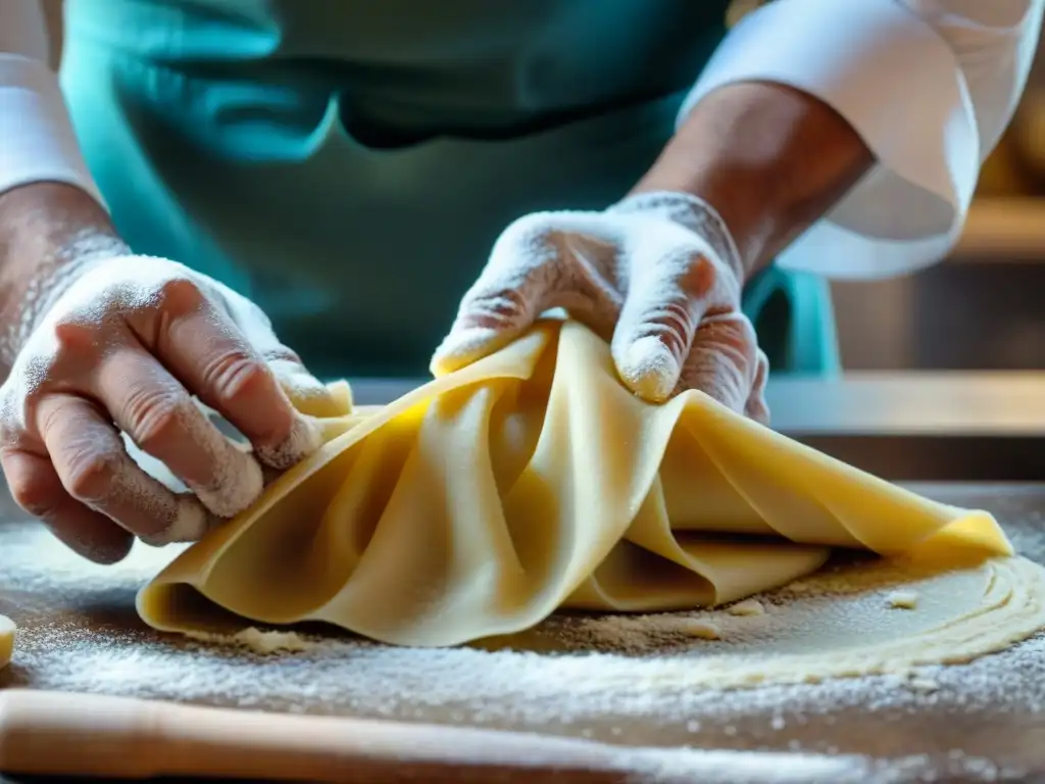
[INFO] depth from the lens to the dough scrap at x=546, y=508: 0.622 m
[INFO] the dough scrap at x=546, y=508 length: 0.290 m
